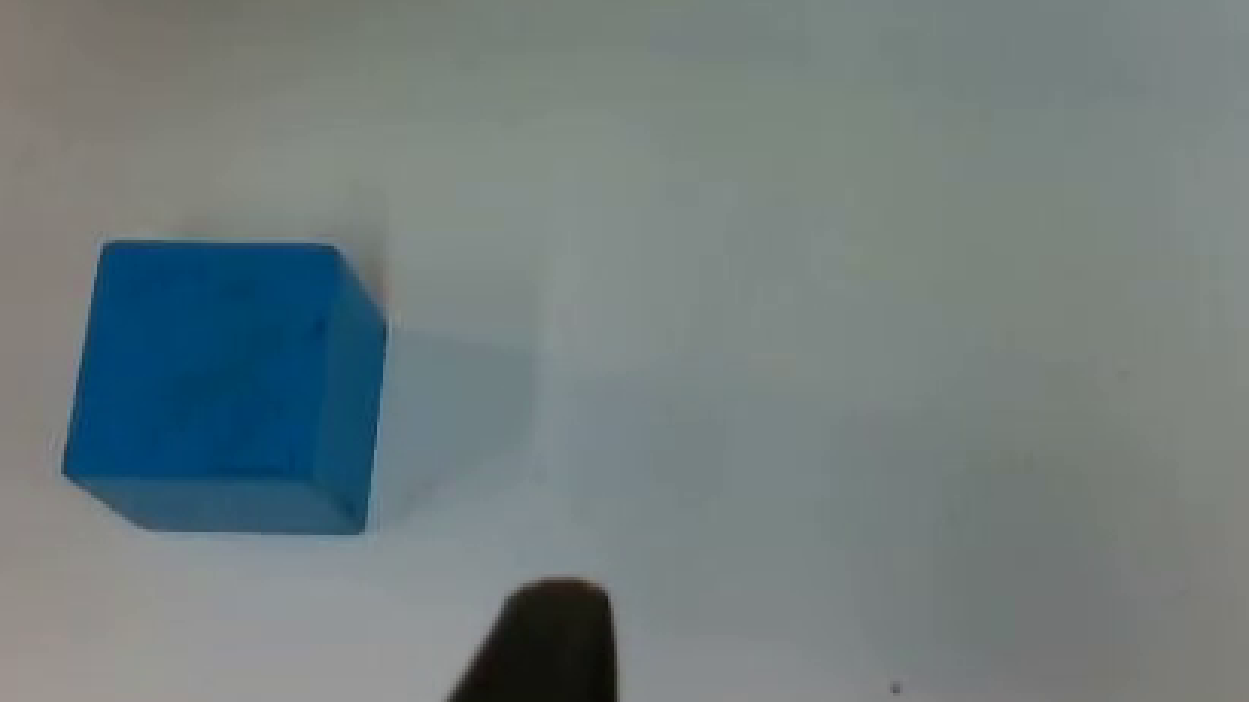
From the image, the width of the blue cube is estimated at 6.4 centimetres.
